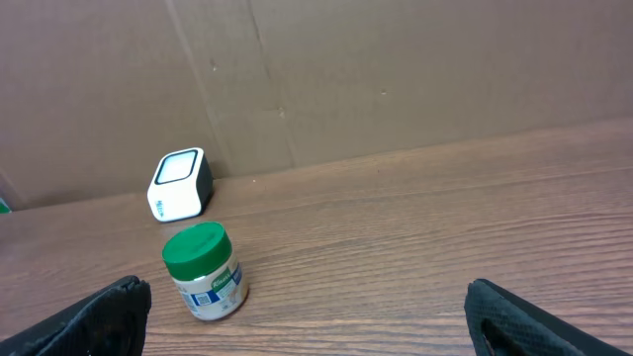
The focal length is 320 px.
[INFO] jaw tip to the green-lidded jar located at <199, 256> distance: 24 centimeters
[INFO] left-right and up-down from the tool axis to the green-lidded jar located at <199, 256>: left by 11 centimeters and down by 12 centimeters
